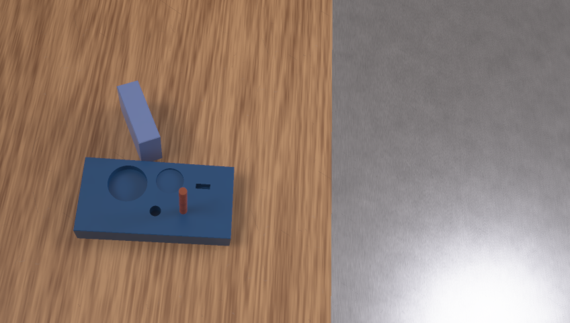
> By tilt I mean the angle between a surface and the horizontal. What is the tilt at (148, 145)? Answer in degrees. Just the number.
90
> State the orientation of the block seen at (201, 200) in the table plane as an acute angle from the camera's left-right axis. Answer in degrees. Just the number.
1
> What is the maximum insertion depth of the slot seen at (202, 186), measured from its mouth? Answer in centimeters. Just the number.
0.8
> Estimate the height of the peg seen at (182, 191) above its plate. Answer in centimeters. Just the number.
5.2
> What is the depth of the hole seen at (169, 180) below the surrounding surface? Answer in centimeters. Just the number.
0.3
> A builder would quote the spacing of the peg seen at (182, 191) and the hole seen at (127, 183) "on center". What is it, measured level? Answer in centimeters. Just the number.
6.2
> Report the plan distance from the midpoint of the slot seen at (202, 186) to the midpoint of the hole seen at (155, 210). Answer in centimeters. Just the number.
5.3
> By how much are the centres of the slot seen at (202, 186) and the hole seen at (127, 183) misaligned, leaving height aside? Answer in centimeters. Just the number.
7.4
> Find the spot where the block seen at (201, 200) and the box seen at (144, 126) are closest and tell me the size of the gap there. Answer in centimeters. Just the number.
0.6
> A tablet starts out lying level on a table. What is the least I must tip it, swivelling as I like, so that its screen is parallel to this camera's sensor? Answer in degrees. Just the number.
26
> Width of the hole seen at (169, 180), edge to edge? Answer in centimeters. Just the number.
2.7
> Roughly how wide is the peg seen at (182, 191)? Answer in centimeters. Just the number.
0.7
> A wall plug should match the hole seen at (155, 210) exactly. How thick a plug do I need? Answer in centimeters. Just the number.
1.1
